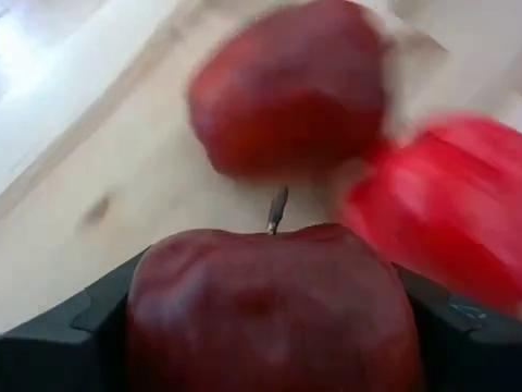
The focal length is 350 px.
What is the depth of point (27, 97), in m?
0.211
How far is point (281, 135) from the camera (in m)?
0.139
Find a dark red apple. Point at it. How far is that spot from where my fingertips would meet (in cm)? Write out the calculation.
Where the fingertips would meet: at (256, 261), depth ~ 11.0 cm
Dark red apple: at (265, 311), depth ~ 7.5 cm
Ahead = object depth - fingertip depth = 7.5 - 11.0 = -3.5 cm
Right of the fingertips ~ -0.1 cm
Down from the fingertips ~ 0.5 cm
Total distance = sqrt(ahead**2 + right**2 + down**2) = sqrt((-3.5)**2 + (-0.1)**2 + 0.5**2) = 3.5 cm
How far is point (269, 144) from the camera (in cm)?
14.1
